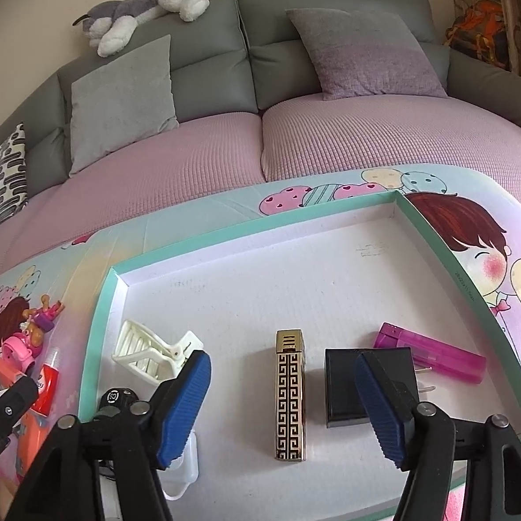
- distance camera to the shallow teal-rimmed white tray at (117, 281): 24 centimeters
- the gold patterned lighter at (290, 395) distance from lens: 14 centimeters
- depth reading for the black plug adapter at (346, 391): 13 centimeters
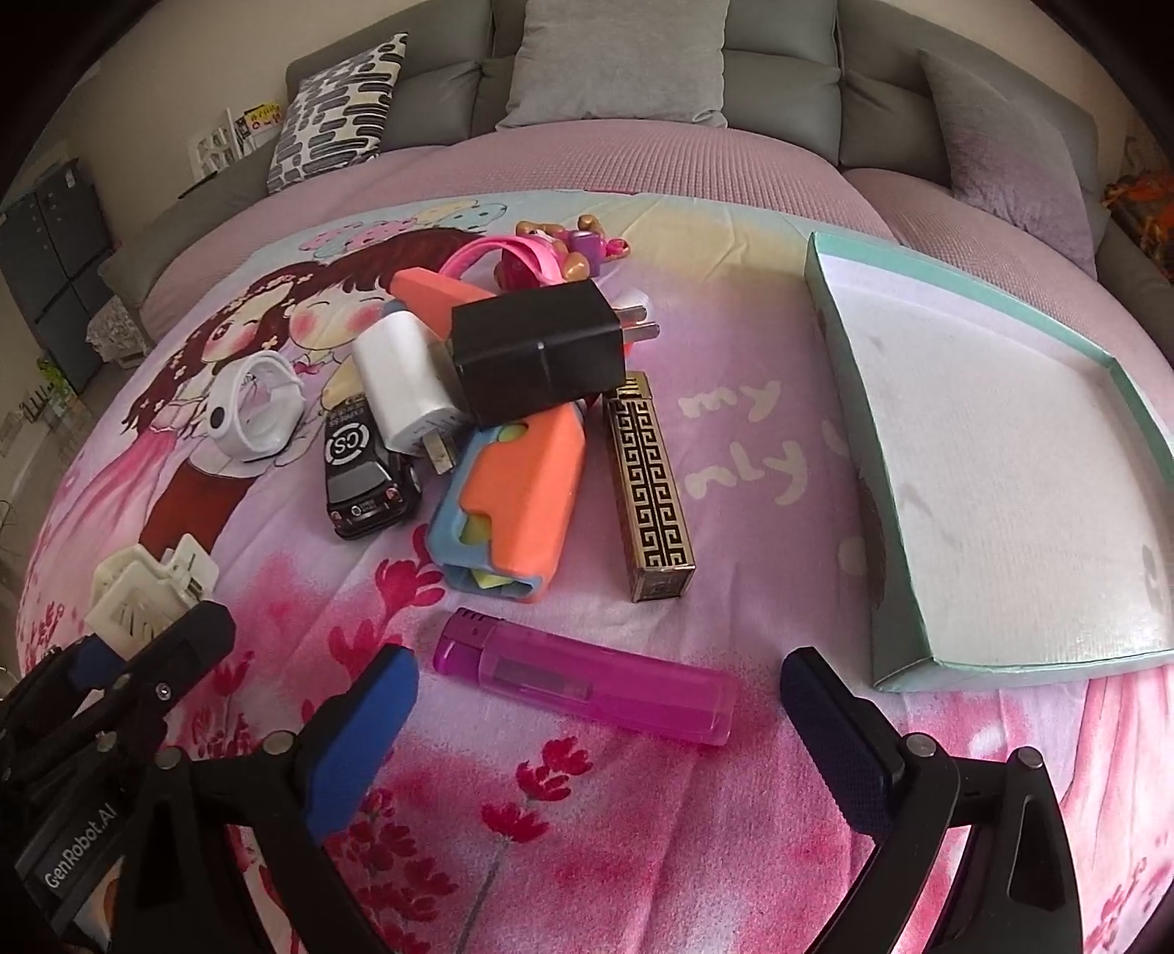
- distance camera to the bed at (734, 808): 9 centimeters
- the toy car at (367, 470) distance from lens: 13 centimeters
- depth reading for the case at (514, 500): 12 centimeters
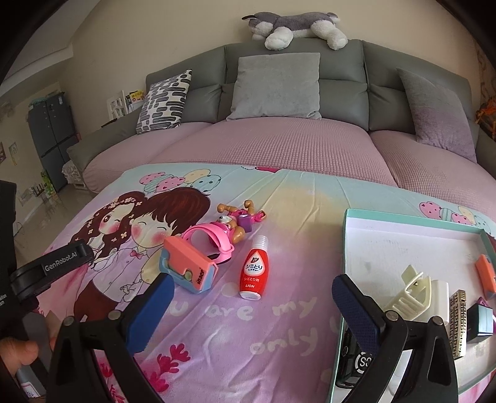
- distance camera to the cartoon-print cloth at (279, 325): 16 centimeters
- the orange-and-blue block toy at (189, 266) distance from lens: 18 centimeters
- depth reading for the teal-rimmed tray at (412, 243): 19 centimeters
